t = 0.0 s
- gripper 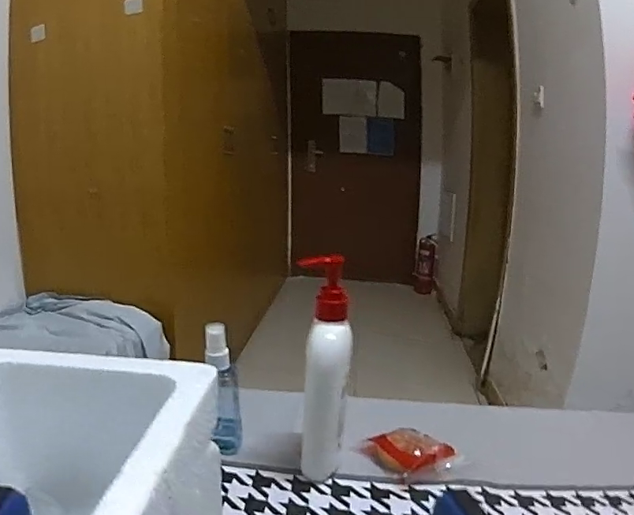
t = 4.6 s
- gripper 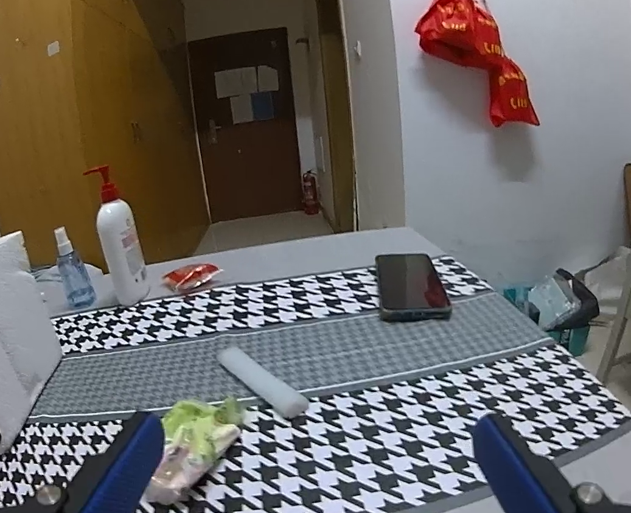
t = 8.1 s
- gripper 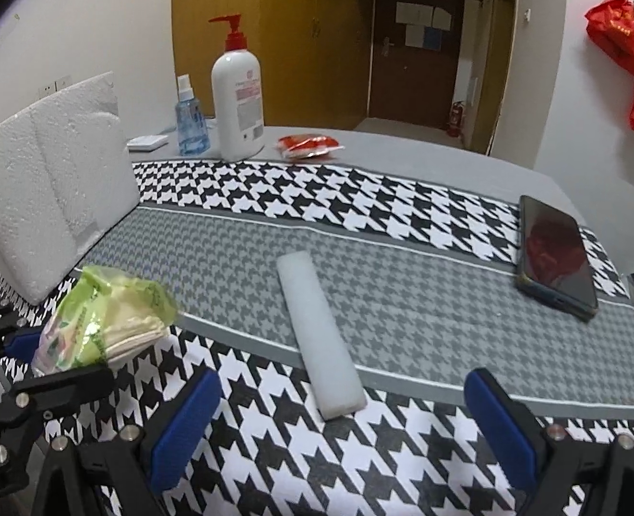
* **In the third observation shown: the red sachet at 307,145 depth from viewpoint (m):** 0.33
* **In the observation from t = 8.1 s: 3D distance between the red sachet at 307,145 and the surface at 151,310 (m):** 0.27
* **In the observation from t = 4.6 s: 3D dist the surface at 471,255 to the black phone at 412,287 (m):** 1.26
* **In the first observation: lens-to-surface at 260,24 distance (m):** 2.67
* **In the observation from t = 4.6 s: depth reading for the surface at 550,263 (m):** 1.61
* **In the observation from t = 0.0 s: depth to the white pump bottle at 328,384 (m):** 0.39
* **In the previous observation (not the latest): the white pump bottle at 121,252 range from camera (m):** 0.46
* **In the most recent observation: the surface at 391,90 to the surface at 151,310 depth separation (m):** 3.08
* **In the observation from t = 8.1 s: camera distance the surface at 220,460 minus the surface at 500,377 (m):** -0.02
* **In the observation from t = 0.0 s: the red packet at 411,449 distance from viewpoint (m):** 0.43
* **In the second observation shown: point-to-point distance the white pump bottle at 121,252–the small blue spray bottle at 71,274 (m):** 0.12
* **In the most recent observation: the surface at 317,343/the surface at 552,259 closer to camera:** surface at 317,343
